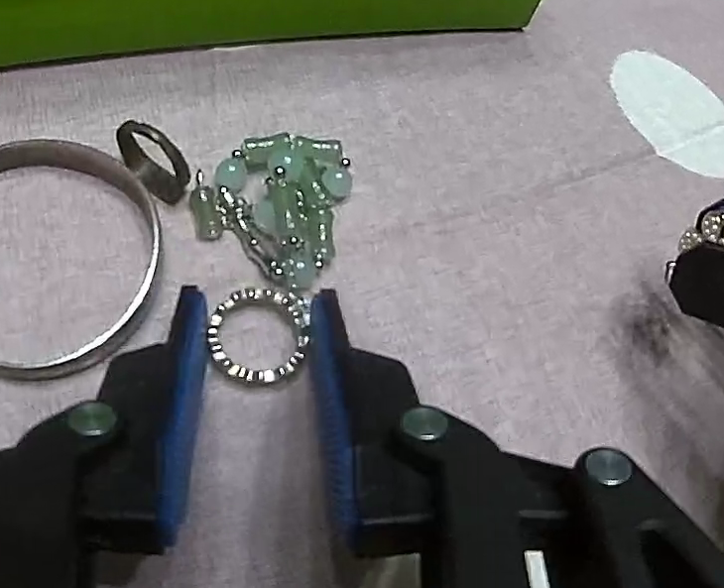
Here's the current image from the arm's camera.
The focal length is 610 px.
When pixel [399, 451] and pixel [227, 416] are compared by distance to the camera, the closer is pixel [399, 451].
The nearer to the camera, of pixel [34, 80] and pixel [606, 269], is pixel [34, 80].
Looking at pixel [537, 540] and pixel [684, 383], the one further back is pixel [684, 383].
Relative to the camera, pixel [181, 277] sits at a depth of 0.133 metres.
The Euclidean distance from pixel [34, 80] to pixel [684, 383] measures 0.204 metres.
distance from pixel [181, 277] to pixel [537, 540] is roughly 0.093 metres
